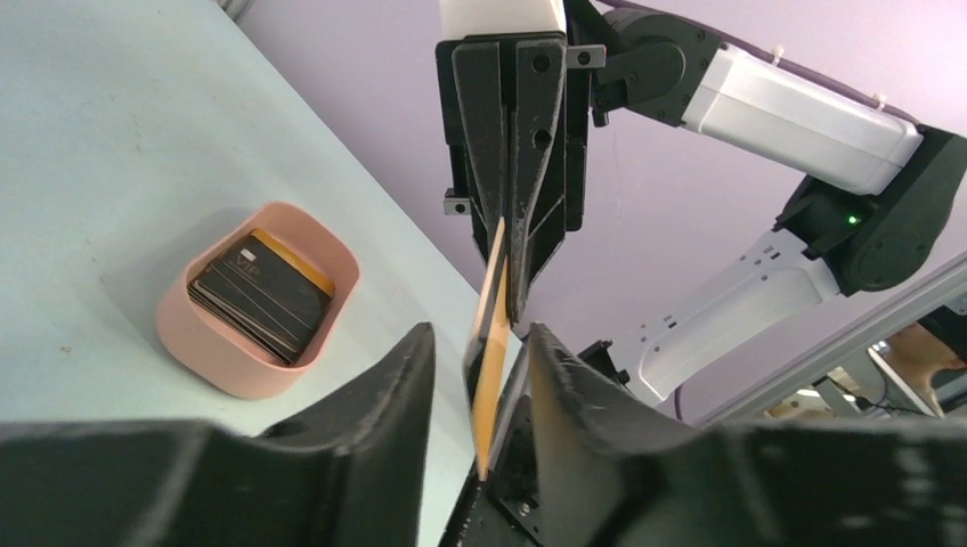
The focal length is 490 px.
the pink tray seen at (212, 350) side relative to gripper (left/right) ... Left.
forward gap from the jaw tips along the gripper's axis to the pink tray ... 0.07 metres.
